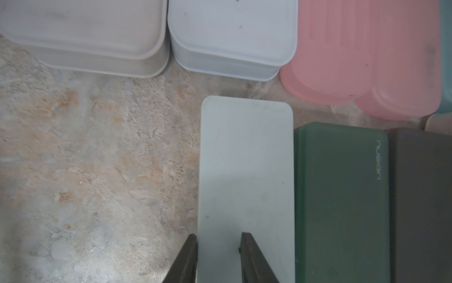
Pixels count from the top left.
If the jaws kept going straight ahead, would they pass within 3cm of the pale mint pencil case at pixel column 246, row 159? No.
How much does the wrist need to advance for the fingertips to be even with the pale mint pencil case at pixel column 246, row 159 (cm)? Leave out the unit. 2.1
